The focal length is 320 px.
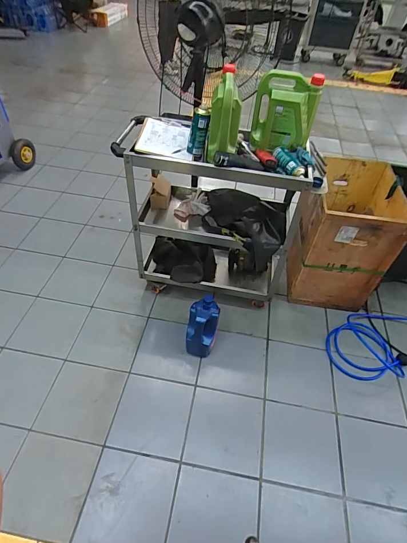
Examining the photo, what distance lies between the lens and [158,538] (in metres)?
1.124

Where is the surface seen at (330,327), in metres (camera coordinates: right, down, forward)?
(0.689, 0.303, 1.763)

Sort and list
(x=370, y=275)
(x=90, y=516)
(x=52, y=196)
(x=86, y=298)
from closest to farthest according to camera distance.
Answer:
(x=90, y=516)
(x=370, y=275)
(x=86, y=298)
(x=52, y=196)

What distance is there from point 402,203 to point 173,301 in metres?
1.220

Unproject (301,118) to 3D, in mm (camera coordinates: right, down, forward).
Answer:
(372, -583, 1230)

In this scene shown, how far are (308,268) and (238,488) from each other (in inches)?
40.06

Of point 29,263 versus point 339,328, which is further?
point 29,263

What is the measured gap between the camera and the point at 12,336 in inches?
62.86

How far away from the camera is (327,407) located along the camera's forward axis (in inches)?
58.23

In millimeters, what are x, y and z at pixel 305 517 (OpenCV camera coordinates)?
(379, 914, 1204)

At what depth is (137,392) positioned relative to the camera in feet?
4.789

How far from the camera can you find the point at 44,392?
4.678ft

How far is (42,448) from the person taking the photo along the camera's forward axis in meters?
1.265

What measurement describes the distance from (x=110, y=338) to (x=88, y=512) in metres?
0.716

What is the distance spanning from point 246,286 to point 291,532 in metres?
1.047

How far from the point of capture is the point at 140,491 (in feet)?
3.970

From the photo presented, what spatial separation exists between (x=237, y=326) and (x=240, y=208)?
2.005ft

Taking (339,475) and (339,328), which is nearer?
(339,475)

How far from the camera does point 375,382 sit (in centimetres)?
157.5

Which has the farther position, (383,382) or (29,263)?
(29,263)

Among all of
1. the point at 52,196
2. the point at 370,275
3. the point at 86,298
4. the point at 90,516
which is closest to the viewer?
the point at 90,516

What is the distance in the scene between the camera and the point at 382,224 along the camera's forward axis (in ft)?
4.603

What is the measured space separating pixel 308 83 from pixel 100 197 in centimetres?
171.0
